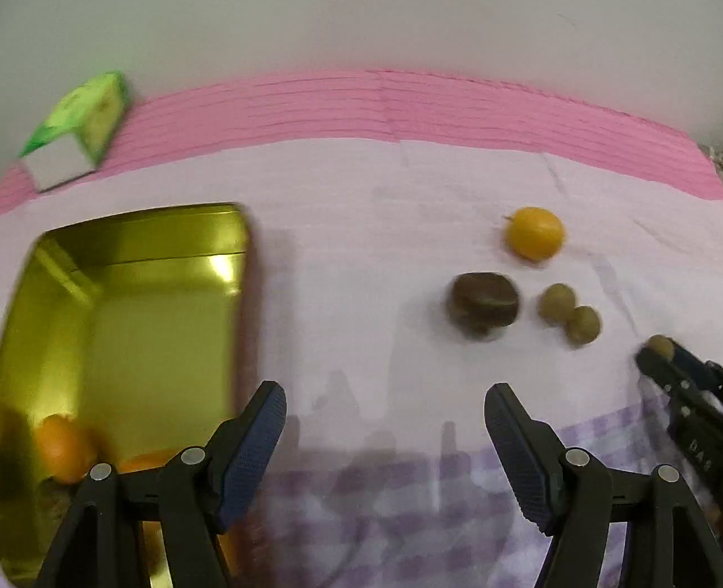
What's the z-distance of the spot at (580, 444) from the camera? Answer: 6.2 in
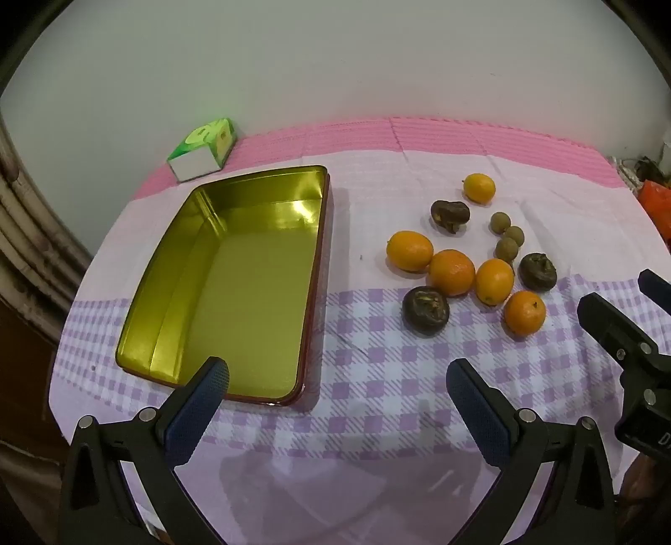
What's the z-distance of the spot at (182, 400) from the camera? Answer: 2.6 in
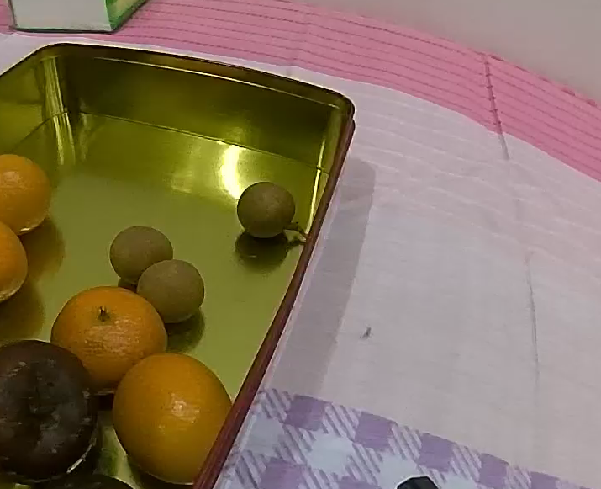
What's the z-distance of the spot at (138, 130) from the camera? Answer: 10.9 in
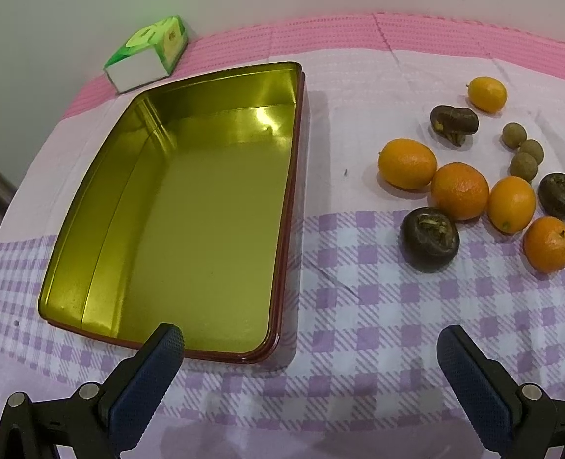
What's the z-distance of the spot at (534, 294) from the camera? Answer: 5.6 in
